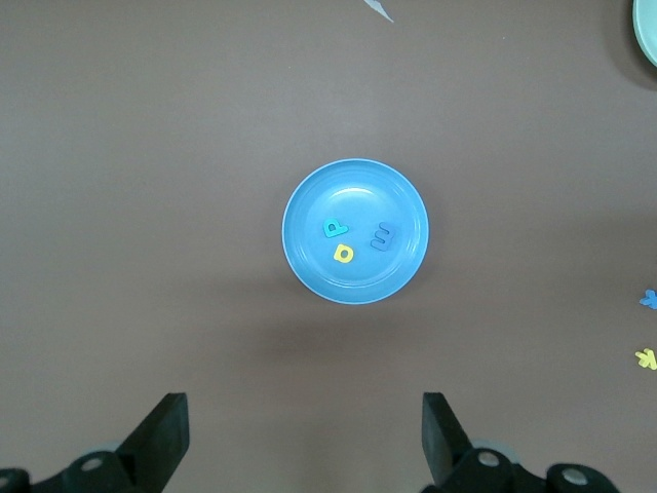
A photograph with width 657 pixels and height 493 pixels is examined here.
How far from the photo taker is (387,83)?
52.9 centimetres

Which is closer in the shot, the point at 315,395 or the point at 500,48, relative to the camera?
the point at 500,48

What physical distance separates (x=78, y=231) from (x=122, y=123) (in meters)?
0.162

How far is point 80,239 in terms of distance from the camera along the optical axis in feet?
1.810

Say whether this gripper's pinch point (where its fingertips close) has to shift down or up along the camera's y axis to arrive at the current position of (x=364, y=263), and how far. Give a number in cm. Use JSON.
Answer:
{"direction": "up", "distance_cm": 4.5}

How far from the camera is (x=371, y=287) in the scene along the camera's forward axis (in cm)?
55.6

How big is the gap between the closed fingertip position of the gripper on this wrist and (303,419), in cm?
47.8

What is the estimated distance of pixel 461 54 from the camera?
0.525 m

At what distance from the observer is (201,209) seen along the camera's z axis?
0.549 metres

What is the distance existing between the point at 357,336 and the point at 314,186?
0.225m

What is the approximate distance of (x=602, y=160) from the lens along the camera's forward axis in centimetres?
55.1

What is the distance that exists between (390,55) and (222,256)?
1.162 ft

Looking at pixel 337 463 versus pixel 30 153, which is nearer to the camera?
pixel 30 153

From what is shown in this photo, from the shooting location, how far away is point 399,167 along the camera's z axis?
0.547 m

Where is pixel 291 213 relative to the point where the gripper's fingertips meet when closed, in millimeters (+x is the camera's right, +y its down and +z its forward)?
(-44, -113, 369)

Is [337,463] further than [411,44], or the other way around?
[337,463]

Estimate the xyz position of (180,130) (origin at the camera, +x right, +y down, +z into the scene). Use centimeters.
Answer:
(-20.3, -16.1, 53.2)

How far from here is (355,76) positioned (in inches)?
20.73

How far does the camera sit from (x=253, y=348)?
0.581m

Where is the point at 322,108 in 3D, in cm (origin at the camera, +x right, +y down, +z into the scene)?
(-1.2, -19.1, 53.2)

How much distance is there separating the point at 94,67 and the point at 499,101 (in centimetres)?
53.9

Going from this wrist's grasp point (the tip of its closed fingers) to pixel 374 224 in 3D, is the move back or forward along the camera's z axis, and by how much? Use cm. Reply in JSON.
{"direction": "forward", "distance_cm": 38.7}

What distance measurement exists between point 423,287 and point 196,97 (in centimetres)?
40.6

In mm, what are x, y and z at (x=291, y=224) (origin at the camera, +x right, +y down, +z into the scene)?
(-55, -36, 536)

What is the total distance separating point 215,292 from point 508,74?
50.2 centimetres
